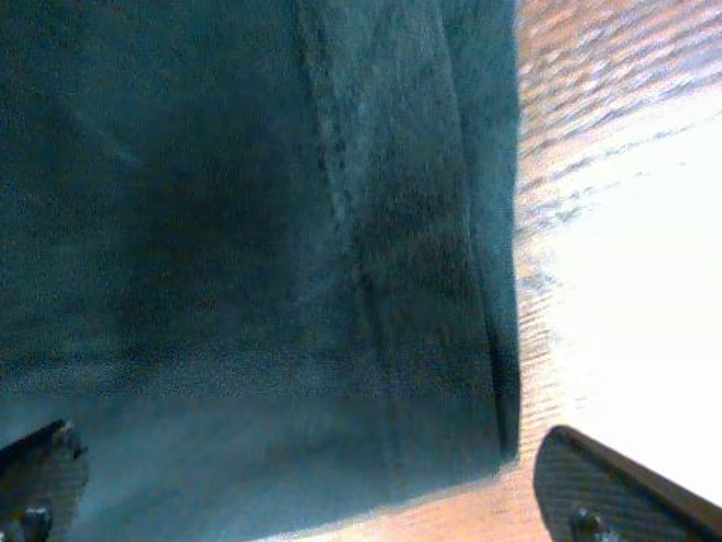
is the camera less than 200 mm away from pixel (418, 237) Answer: Yes.
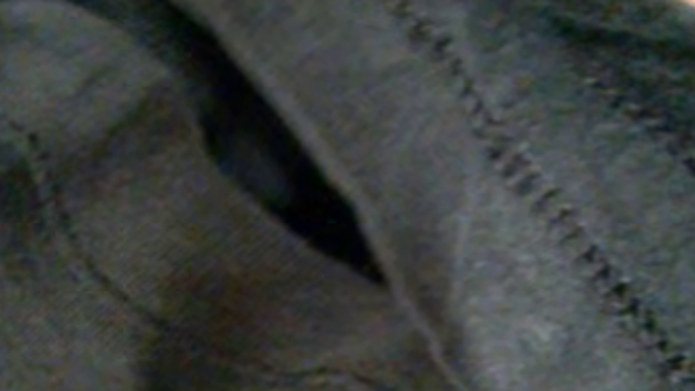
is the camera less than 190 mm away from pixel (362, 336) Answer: Yes.
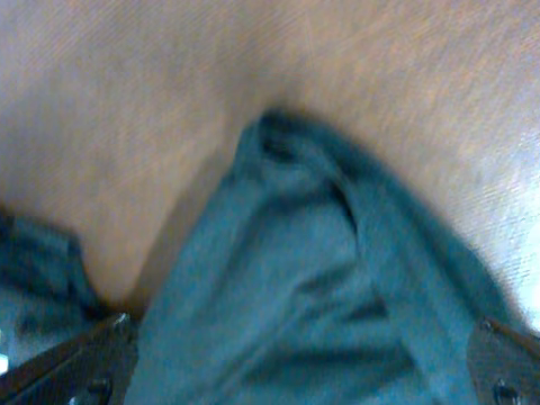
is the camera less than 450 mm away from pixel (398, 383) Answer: Yes.
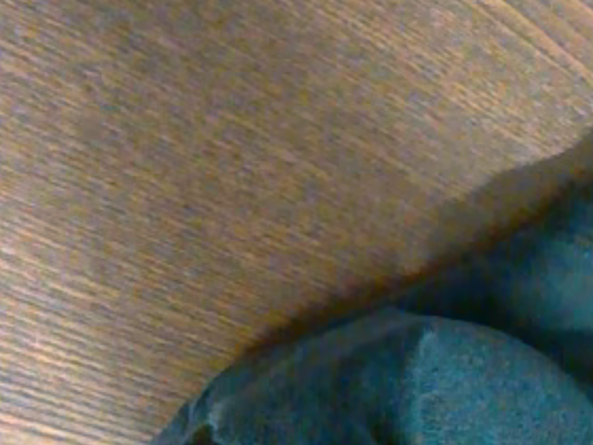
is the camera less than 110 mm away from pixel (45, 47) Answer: No.
